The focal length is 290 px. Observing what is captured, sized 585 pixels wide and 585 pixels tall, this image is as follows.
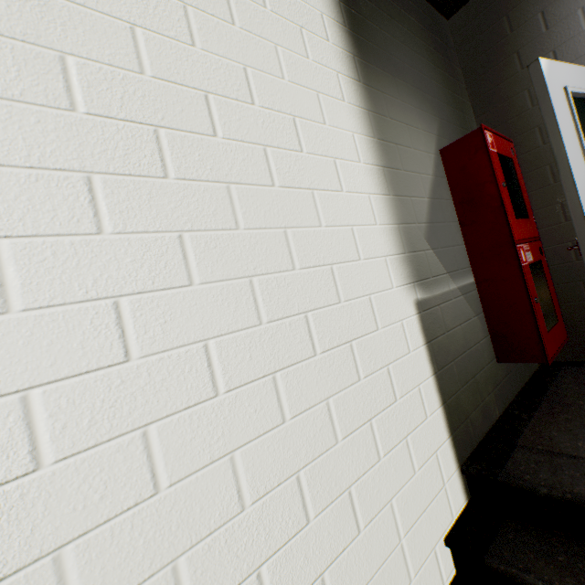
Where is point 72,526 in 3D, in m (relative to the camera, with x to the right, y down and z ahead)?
(-0.47, 0.50, 0.62)

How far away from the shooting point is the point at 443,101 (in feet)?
7.82

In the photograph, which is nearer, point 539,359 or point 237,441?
point 237,441

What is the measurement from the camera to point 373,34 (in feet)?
6.09

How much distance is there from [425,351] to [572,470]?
31.4 inches

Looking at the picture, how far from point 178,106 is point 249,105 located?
0.97ft

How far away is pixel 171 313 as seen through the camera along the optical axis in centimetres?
82

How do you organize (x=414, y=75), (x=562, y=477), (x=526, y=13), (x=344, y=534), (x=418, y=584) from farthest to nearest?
(x=526, y=13) > (x=414, y=75) > (x=562, y=477) > (x=418, y=584) > (x=344, y=534)

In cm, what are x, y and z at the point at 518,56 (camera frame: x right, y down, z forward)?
(191, -200, 247)

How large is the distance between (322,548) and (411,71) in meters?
2.80

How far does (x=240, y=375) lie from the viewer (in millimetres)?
912

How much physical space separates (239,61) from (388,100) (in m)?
1.10

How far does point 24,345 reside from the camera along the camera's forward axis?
629mm

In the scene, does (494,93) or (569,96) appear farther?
(494,93)

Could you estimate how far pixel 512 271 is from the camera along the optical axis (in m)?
1.92

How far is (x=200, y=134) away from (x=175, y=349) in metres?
0.71

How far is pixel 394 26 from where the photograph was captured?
6.79 feet

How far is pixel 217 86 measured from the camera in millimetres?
1057

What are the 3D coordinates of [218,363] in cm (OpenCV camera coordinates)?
(-22, 21, 88)

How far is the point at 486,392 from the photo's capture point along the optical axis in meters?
1.90

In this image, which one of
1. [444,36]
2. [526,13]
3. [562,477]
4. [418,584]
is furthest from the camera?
[444,36]

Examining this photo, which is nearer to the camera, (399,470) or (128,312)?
(128,312)

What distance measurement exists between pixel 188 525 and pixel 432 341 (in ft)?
4.58
